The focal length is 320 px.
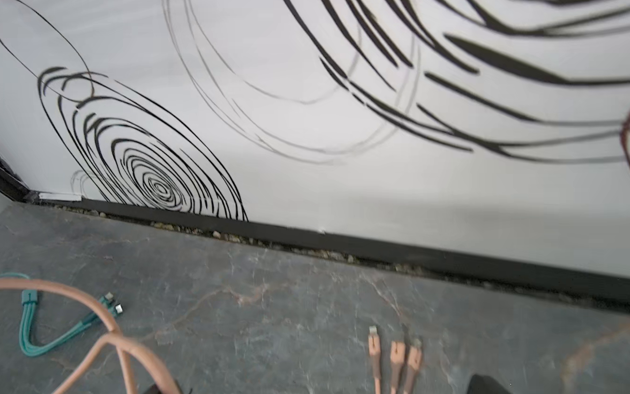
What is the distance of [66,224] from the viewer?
518mm

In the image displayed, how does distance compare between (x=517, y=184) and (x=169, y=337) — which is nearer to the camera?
(x=517, y=184)

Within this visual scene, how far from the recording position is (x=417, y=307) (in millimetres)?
268

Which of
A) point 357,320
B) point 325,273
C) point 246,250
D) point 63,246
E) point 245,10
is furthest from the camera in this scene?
point 63,246

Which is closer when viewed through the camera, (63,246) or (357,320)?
(357,320)

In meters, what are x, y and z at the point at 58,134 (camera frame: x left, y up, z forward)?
(0.384, 0.086, 0.488)

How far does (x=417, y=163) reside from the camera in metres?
0.258

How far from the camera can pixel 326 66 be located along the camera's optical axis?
0.762 feet

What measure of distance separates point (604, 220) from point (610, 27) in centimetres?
13.3

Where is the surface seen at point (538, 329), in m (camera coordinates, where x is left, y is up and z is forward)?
(-0.170, -0.094, 0.230)

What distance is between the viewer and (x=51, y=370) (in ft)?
1.127

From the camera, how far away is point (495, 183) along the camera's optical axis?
0.240 m

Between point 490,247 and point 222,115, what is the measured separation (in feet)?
0.918

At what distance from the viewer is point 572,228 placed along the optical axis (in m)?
0.237

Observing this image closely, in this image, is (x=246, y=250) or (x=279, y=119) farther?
(x=246, y=250)

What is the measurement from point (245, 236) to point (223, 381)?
0.163 metres

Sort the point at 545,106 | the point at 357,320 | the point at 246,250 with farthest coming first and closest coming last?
the point at 246,250, the point at 357,320, the point at 545,106

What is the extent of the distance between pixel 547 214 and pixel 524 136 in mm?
71

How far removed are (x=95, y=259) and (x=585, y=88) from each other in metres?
0.543

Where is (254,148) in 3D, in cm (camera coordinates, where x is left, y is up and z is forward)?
(6.2, 4.6, 32.9)

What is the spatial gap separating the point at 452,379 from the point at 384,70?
215 millimetres

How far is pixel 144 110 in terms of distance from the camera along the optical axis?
36.1cm

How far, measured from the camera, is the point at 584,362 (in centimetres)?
20.9
